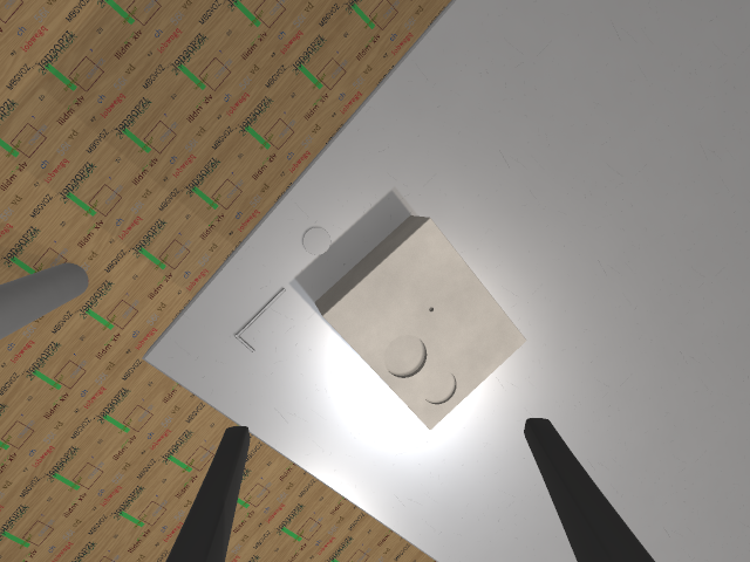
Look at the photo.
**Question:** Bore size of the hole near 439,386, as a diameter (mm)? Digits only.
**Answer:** 33

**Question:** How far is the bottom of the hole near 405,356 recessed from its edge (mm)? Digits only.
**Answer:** 5

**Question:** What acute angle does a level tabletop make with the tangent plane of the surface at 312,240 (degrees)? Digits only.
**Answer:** 0

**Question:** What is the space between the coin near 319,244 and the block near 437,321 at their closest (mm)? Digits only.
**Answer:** 28

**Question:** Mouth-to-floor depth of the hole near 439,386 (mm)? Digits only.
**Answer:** 3

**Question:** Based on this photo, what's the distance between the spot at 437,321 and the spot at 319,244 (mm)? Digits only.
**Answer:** 122

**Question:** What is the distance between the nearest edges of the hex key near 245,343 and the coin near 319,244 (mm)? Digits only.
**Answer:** 38

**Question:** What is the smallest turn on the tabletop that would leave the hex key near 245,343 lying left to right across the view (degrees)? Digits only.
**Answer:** 43

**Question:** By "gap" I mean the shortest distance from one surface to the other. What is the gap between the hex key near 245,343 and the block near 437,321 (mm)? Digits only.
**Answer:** 28

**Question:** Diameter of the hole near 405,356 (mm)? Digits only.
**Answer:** 38

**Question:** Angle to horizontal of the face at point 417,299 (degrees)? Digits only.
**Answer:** 0

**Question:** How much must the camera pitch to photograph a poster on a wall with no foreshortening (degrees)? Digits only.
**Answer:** 72

